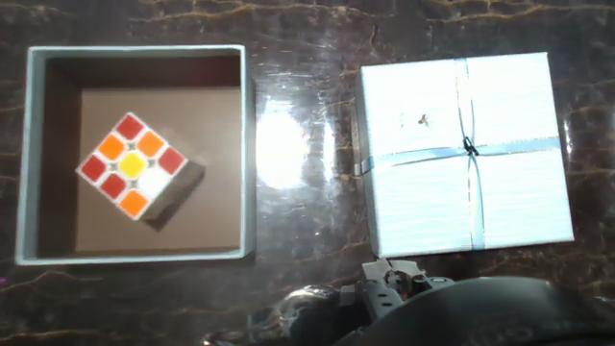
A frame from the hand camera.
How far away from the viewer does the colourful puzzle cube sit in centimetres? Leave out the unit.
30.3
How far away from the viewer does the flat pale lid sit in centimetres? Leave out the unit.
33.8
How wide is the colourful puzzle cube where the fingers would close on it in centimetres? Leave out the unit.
6.9
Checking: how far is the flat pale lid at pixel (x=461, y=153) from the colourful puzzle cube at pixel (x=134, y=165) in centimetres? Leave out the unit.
24.2
